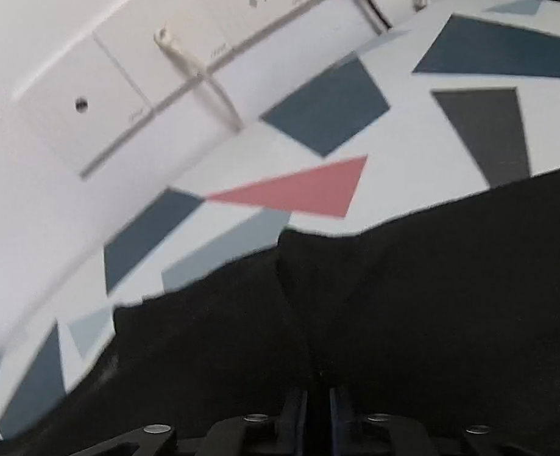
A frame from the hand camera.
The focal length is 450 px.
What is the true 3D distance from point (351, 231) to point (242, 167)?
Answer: About 14.1 cm.
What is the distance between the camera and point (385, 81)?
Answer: Roughly 36.0 cm.
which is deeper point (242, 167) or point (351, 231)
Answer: The farther one is point (242, 167).
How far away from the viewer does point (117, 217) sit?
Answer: Its depth is about 39.9 cm.
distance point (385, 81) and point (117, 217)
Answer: About 26.1 cm.
